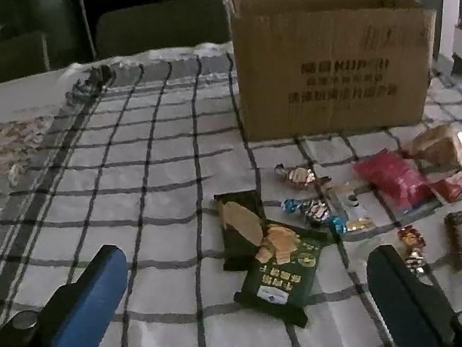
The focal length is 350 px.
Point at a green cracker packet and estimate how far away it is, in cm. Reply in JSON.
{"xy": [242, 219], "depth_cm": 29.5}
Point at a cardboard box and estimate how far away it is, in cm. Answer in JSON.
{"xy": [331, 61], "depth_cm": 35.9}
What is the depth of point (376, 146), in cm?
38.6
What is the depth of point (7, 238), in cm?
30.7
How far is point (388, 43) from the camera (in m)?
0.348
